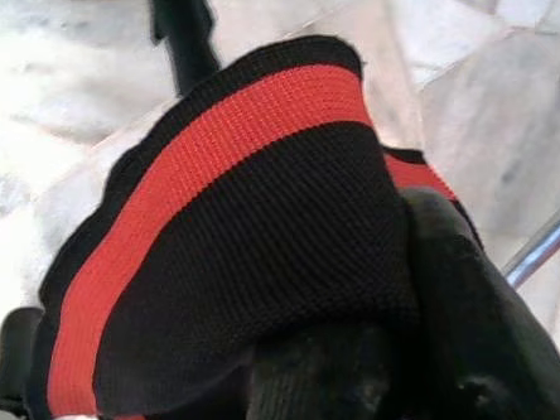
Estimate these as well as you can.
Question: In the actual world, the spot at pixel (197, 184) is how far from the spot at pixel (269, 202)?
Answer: 1.3 cm

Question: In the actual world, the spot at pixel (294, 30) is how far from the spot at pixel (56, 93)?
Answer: 36.0 cm

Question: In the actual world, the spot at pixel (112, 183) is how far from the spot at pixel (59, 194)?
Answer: 68.5 cm

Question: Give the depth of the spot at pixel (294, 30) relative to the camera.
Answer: 77.3 cm

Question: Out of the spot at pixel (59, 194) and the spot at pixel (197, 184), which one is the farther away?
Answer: The spot at pixel (59, 194)

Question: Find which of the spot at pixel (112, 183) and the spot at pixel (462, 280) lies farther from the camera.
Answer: The spot at pixel (112, 183)

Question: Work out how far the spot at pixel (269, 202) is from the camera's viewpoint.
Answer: 6.6 cm

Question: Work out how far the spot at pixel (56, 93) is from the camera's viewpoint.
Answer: 75.0 cm

